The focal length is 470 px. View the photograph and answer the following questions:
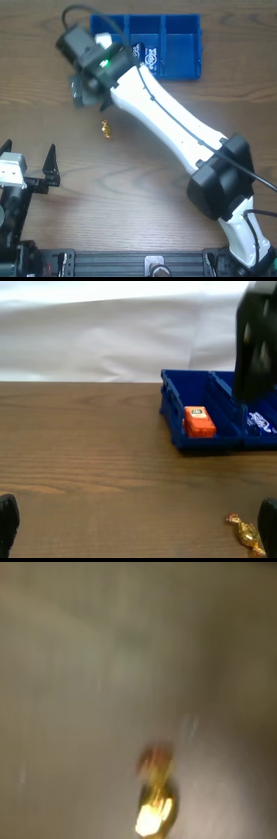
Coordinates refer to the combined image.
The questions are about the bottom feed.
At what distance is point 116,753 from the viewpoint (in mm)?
260

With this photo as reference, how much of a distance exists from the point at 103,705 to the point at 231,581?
95mm

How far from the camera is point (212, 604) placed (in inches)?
9.66

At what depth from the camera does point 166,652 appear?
251 mm

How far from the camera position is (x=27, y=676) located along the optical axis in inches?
10.34

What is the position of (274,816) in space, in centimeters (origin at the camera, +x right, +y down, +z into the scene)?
(7.4, 6.2, 25.1)

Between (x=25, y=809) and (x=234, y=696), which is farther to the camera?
(x=25, y=809)

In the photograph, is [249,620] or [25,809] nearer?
[249,620]

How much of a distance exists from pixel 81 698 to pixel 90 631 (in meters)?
0.04

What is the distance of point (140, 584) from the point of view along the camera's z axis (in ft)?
0.82

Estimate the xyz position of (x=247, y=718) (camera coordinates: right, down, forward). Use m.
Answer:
(0.058, 0.010, 0.248)

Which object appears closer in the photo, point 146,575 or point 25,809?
point 146,575

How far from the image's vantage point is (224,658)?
0.25 m

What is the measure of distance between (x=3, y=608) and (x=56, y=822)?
0.392ft

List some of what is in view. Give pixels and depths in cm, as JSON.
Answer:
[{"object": "lone gold candy", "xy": [155, 811], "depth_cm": 25.8}]

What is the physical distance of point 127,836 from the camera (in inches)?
10.35

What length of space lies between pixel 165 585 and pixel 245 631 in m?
0.05

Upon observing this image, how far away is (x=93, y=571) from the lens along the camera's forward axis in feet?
0.83
